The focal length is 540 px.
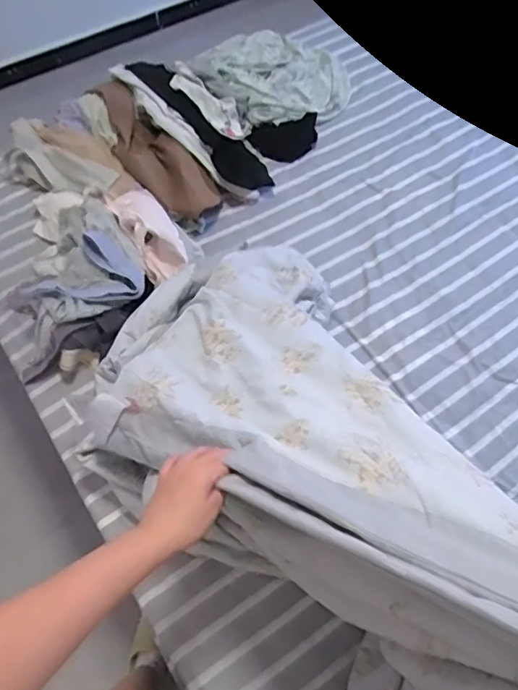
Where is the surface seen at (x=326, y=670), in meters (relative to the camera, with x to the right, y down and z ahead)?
(0.092, 0.442, 0.739)

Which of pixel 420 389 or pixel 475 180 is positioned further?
pixel 475 180

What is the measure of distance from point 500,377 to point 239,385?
530mm

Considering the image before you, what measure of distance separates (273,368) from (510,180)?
2.706 feet

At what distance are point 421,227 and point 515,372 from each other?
0.35m

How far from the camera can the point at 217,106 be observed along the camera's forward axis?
3.893 ft

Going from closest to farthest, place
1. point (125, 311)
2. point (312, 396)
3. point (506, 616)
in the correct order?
point (506, 616)
point (312, 396)
point (125, 311)

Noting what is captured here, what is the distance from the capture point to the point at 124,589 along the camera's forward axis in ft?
1.44

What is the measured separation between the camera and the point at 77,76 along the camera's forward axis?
2145 millimetres

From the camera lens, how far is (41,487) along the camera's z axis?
1557 mm

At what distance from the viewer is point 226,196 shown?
1141mm

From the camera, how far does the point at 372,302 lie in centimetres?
104.5

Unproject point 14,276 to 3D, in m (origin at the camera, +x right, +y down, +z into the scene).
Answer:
(-0.478, -0.134, 1.067)

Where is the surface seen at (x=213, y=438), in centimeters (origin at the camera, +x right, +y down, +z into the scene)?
(-5.3, 11.0, 63.8)

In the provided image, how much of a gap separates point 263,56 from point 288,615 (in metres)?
1.19

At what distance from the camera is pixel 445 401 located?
959 millimetres

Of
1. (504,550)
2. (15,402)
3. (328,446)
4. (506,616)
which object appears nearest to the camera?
(506,616)

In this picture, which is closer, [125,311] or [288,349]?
[288,349]

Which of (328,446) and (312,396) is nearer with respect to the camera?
(328,446)

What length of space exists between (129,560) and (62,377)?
57.2 cm

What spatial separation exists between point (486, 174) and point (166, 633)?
1.10 meters

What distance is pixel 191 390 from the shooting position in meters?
0.71

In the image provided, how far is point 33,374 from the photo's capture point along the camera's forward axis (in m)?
0.96
